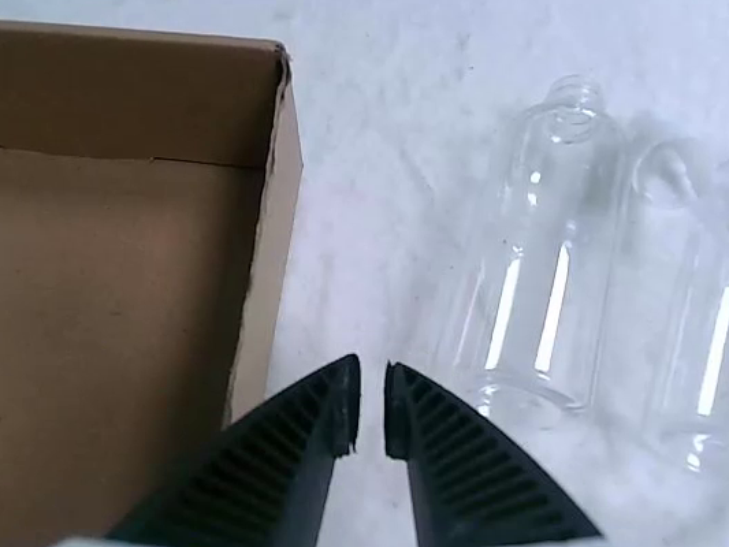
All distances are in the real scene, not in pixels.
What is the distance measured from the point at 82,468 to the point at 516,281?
14.0 cm

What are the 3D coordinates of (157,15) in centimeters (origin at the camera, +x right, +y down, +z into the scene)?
(-8.0, -10.0, 24.7)

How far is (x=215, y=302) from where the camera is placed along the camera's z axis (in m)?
0.197

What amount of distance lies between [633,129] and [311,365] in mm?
147

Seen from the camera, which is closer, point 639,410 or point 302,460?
point 302,460

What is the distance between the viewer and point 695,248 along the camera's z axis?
20.4cm

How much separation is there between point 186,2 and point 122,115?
0.078 meters

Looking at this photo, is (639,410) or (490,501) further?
(639,410)

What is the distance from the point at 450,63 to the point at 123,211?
132mm

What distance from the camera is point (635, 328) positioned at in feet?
0.628

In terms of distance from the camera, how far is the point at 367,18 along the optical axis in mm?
250

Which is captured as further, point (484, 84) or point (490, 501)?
point (484, 84)

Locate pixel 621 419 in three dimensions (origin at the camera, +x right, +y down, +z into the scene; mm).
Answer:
(76, 43, 179)

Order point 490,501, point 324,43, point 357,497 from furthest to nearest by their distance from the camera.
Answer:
point 324,43 → point 357,497 → point 490,501

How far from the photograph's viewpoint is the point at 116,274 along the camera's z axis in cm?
20.2

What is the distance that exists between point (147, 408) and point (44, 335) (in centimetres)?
4.0

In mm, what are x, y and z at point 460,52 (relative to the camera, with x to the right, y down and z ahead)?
(38, -86, 242)

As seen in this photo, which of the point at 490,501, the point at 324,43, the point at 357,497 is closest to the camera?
the point at 490,501

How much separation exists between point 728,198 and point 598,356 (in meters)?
0.080

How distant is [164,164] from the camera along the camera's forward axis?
218 millimetres

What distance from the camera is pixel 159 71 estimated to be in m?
0.178

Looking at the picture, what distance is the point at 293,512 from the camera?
0.302ft

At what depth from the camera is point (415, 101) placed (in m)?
0.231
